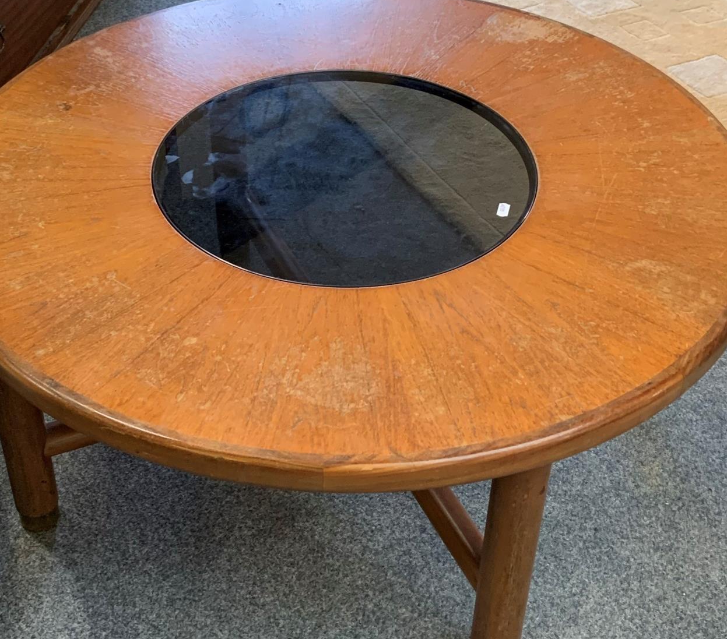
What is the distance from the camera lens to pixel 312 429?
92 cm

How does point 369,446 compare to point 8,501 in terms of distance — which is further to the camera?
point 8,501

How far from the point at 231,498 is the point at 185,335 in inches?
23.0

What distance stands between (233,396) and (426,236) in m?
0.37

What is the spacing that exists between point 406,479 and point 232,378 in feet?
0.69

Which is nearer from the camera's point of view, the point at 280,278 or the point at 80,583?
the point at 280,278

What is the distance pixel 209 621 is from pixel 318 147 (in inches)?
27.7

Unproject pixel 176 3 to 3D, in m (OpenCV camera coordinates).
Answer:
(-0.58, -0.99, 2.96)

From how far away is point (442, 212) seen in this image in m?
1.24

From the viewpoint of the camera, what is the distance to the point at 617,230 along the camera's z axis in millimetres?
1178

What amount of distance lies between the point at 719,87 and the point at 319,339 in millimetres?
1956

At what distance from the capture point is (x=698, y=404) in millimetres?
1736

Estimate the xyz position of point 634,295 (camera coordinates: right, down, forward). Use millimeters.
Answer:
(309, -28, 1085)

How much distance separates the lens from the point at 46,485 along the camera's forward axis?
1429 mm

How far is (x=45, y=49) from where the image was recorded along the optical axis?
8.52 feet

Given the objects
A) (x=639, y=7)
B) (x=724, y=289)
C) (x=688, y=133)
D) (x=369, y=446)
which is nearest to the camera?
(x=369, y=446)

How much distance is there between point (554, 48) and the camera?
1517mm

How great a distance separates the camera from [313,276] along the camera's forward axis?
3.70ft

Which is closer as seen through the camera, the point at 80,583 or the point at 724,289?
the point at 724,289

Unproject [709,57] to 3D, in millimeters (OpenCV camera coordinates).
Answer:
(979, -742, 2703)

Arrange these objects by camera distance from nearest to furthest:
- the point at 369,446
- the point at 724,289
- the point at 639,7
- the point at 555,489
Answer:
the point at 369,446, the point at 724,289, the point at 555,489, the point at 639,7

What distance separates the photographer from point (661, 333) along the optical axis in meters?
1.03

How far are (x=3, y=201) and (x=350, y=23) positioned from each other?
68cm
